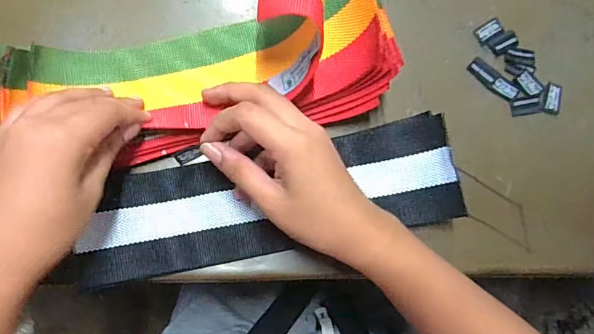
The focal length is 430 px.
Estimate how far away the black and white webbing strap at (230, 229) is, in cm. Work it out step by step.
Opposite edges: (52, 275), (464, 194)
True size ≈ 31.8 cm
Size in the image = √((464 - 52)² + (275 - 194)²) = 420 px
Distance = focal length · true size / size in the image = 430 · 31.8 / 420 = 32.6 cm
